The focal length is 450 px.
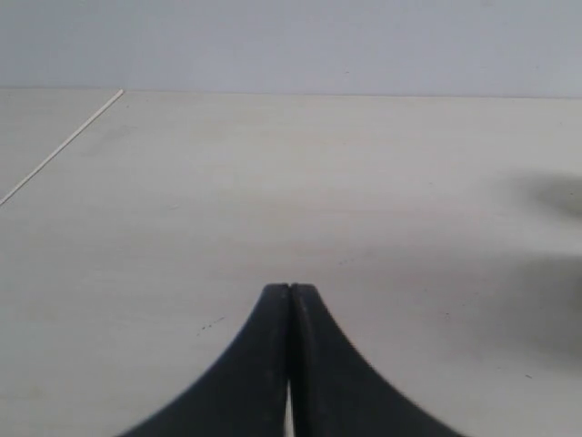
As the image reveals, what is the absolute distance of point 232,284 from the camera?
1.195 ft

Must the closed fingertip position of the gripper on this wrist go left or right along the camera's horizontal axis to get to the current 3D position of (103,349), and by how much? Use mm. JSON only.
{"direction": "left", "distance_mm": 133}

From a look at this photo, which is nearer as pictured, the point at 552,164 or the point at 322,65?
the point at 552,164

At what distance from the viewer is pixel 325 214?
1.427 feet

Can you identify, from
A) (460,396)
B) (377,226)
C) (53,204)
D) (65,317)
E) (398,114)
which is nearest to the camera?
(460,396)

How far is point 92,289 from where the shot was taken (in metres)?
0.365

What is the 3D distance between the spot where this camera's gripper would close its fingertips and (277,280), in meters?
0.248

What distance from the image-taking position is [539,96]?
0.620 m

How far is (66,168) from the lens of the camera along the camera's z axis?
519 mm

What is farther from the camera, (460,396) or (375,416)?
(460,396)

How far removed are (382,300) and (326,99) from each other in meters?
0.382

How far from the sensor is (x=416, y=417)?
0.209ft

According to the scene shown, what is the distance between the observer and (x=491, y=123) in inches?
22.56

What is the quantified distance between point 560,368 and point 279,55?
0.490m

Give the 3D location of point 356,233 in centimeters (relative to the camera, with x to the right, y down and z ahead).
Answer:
(6.1, 3.2, 41.0)

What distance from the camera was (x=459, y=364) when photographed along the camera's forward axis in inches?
11.76

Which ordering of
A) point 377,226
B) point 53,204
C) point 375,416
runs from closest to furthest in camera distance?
point 375,416, point 377,226, point 53,204

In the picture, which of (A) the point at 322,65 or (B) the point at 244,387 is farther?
(A) the point at 322,65

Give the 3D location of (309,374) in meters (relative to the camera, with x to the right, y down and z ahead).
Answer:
(0.003, 0.030, 0.077)

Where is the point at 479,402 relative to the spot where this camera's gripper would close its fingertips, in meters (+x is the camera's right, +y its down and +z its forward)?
(0.115, 0.093, 0.158)

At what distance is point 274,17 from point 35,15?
1.103 feet

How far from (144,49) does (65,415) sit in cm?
50.6

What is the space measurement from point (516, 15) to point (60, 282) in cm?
58.4

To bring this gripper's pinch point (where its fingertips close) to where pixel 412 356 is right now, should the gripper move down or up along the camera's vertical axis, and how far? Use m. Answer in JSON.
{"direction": "down", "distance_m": 0.075}

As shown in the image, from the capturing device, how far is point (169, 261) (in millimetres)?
388

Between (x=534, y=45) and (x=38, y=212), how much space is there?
614 millimetres

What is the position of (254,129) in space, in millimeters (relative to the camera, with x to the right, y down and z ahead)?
(-46, -90, 585)
